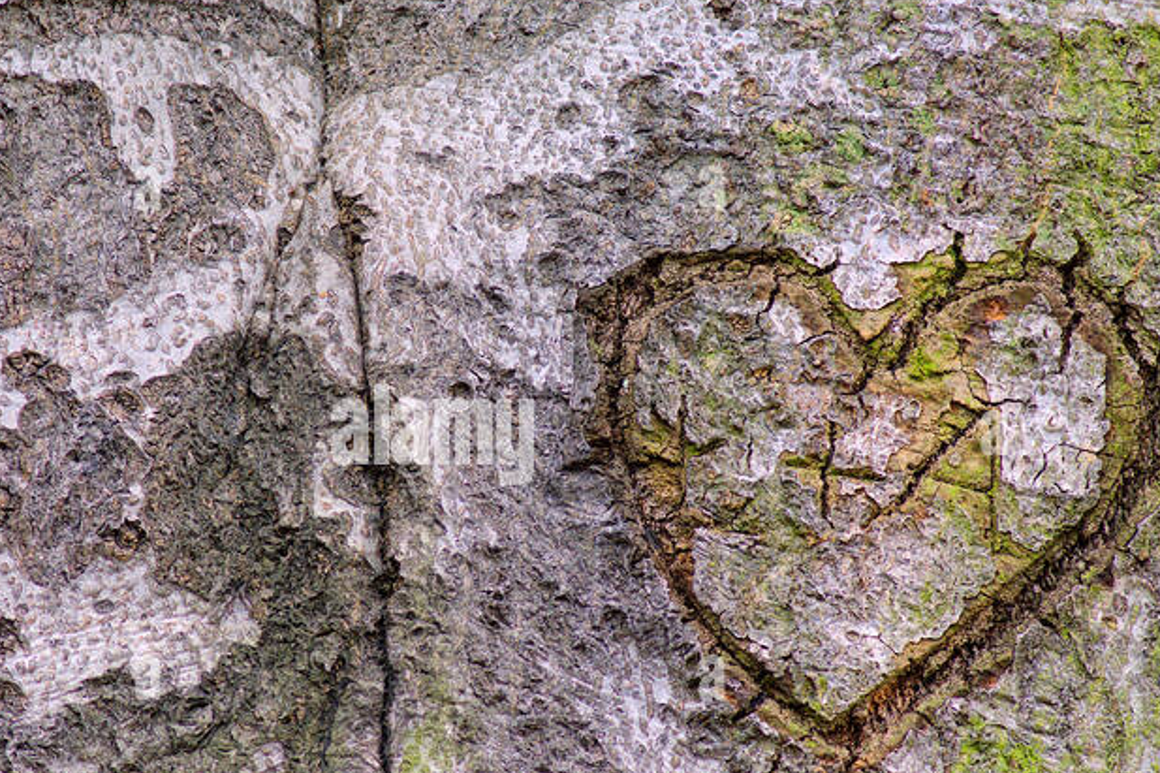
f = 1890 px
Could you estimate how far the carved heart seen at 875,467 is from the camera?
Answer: ~45.1 centimetres
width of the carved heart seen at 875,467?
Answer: ~12.8 centimetres
